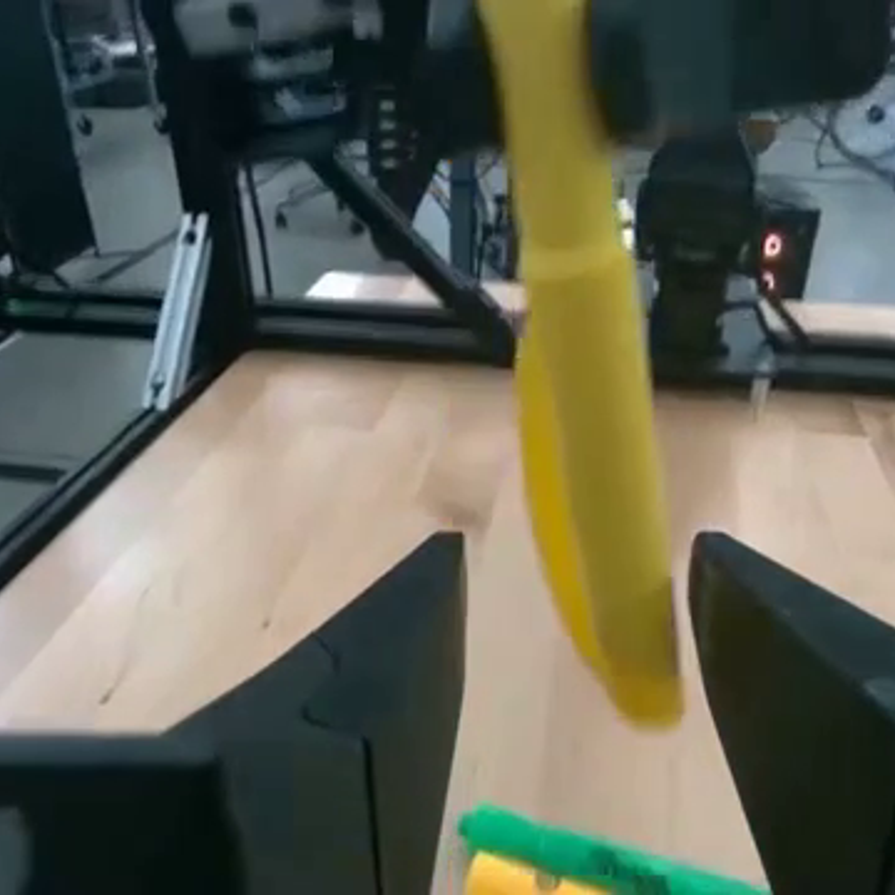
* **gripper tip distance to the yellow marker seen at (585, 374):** 3.5 cm
